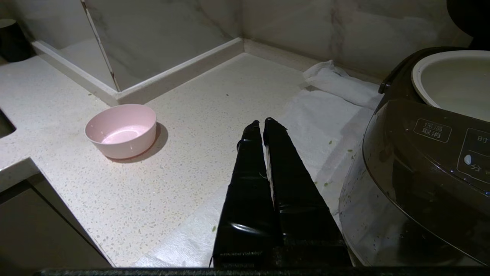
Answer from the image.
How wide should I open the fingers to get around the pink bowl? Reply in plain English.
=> I'd say 11.9 cm.
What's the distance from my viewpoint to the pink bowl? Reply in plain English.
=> That's 48.8 cm.
